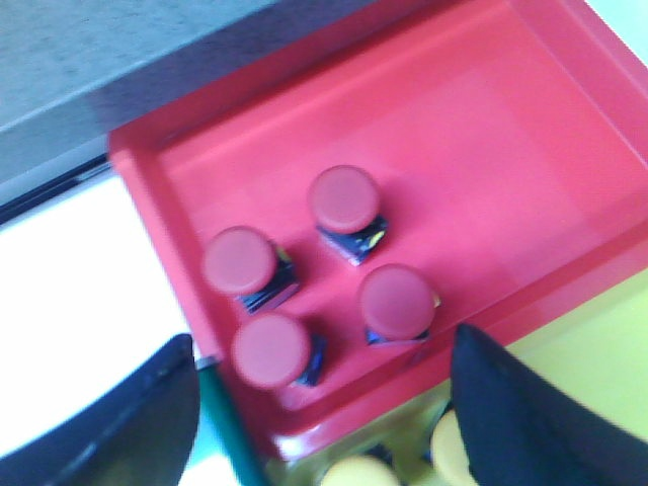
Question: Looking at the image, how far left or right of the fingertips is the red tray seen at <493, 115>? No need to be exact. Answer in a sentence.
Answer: The horizontal offset in the image from the tool tip to the red tray seen at <493, 115> is 5in to the right.

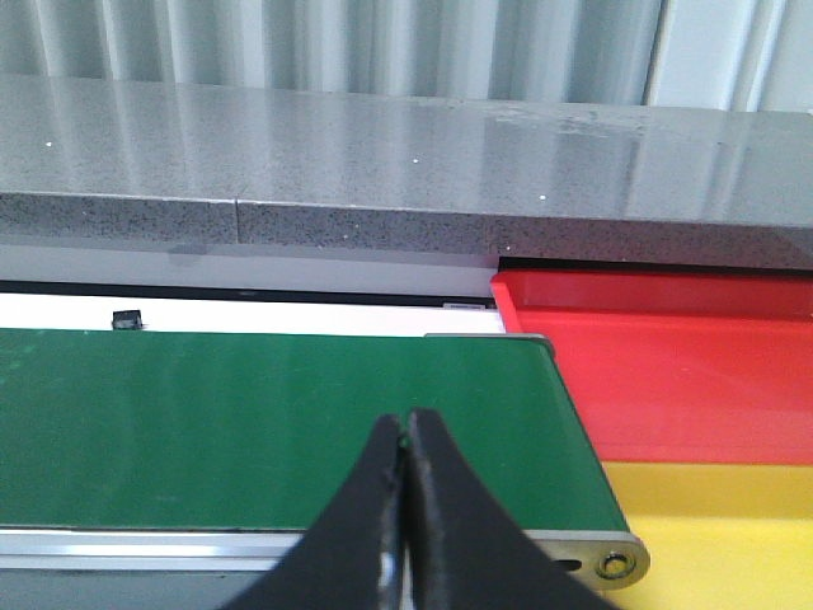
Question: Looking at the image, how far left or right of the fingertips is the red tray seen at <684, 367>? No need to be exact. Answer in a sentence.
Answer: The horizontal offset in the image from the tool tip to the red tray seen at <684, 367> is 8in to the right.

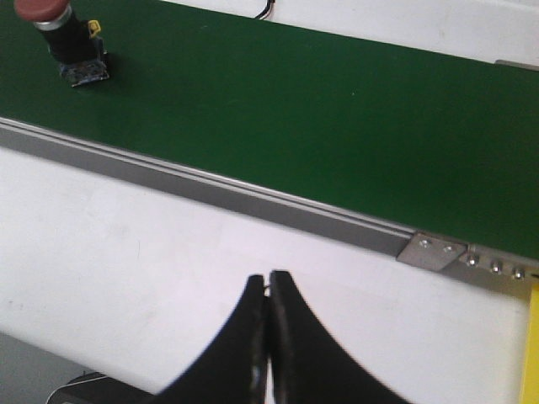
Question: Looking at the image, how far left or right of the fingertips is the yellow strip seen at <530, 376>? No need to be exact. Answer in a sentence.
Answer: The horizontal offset in the image from the tool tip to the yellow strip seen at <530, 376> is 7in to the right.

